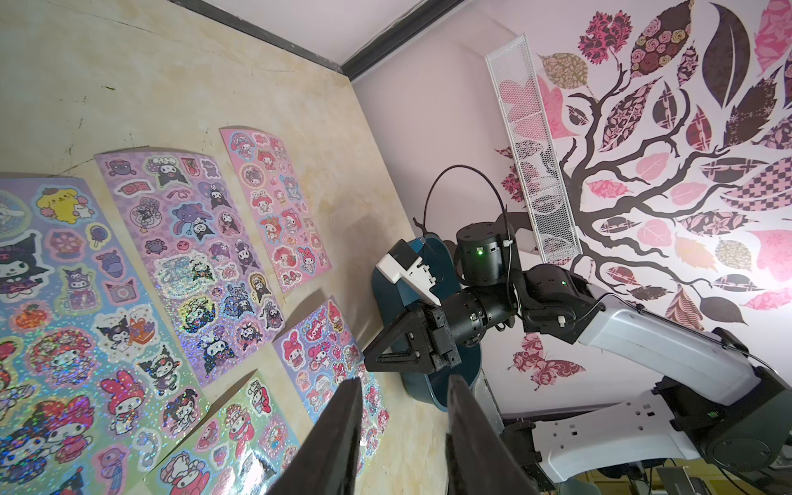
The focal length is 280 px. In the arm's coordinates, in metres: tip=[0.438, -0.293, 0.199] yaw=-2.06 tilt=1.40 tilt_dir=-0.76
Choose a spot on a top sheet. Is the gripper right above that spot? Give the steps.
Top sheet: at (180, 213)
Where the gripper would land: (142, 451)
Gap right in the picture ≈ -0.059 m (measured in the arm's xy plane; from this camera angle, the point appears right of the landing spot)
Gap up in the picture ≈ 0.136 m
Picture right, in the arm's axes = (cos(yaw), sin(yaw)) = (cos(-2.06), sin(-2.06)) = (-0.470, -0.883)
Picture up, in the arm's axes = (-sin(yaw), cos(yaw)) = (0.883, -0.470)
Move = gap right × picture right + gap up × picture up = -0.059 × (-0.470, -0.883) + 0.136 × (0.883, -0.470) = (0.148, -0.012) m
New position = tip + move = (0.438, -0.293) + (0.148, -0.012) = (0.586, -0.305) m
Length of the move = √(0.148² + (-0.012)²) = 0.148 m
Lined up (within 0.02 m)? 0.148 ≥ 0.02, so no
